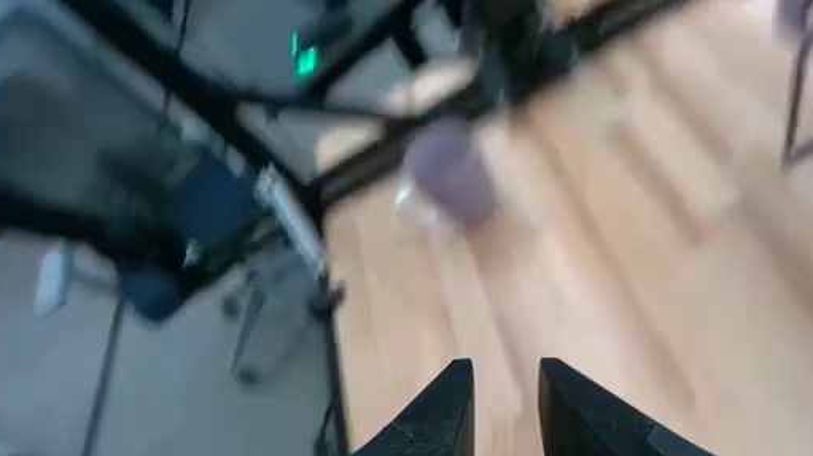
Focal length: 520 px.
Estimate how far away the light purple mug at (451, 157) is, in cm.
57.1
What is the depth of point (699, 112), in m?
0.564
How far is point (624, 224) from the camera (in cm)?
53.7
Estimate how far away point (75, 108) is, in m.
1.513
